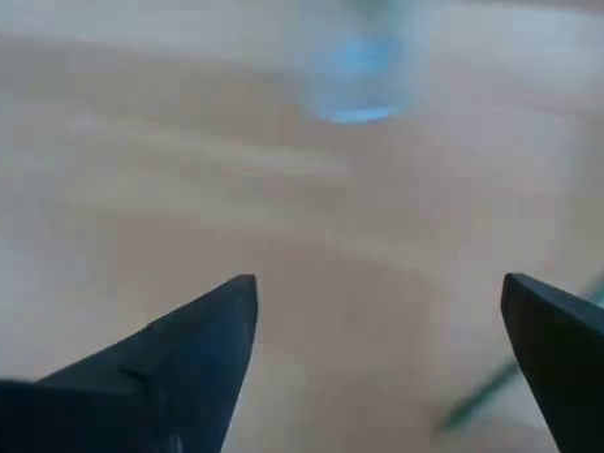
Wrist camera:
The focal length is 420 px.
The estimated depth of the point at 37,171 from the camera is 0.245 m.
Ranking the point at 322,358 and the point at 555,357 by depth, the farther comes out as the point at 322,358.
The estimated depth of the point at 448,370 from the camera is 0.160 m.
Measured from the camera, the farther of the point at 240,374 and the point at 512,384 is the point at 512,384.
